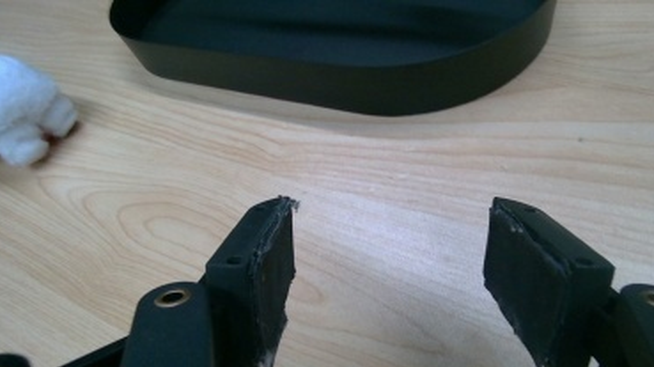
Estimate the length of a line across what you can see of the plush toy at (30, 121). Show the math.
Real size ≈ 5.5 cm
Endpoints: (30, 68), (30, 163)
Size in pixels = 163 - 68 = 95 px
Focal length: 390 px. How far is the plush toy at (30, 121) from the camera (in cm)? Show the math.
Depth = focal length · real size / size in pixels = 390 · 5.5 / 95 = 22.6 cm
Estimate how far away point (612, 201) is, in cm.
14.3
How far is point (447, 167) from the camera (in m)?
0.168
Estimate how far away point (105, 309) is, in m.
0.165
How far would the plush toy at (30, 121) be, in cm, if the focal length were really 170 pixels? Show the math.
Depth = focal length · real size / size in pixels = 170 · 5.5 / 95 = 9.8 cm
